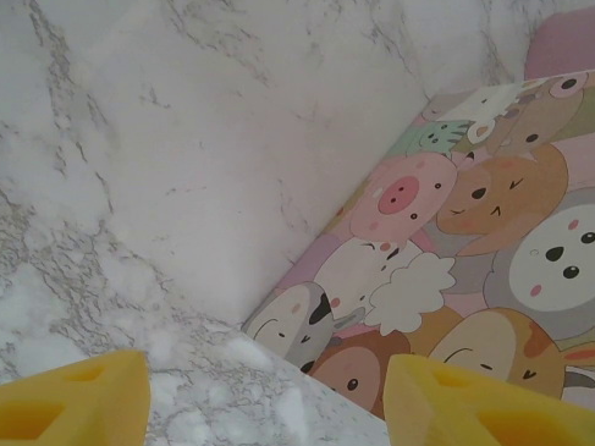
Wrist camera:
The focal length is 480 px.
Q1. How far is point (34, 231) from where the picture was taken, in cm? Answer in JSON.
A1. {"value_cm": 19.8}

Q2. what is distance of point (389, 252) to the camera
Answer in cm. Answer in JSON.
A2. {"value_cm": 24.3}

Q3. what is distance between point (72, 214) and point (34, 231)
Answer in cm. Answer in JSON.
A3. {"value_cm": 1.7}

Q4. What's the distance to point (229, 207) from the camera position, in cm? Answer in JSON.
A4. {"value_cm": 25.2}

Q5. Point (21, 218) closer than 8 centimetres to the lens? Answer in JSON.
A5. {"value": false}

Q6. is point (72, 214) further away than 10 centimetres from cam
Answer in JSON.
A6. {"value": true}

